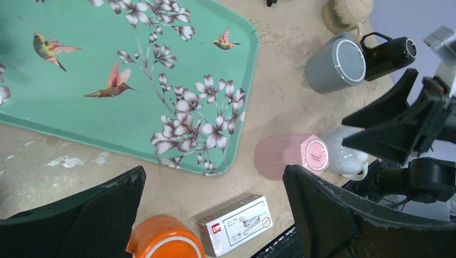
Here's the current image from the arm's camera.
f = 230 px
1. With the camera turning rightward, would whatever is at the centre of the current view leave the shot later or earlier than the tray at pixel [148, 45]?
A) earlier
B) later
B
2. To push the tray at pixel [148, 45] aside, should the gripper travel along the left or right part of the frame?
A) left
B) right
A
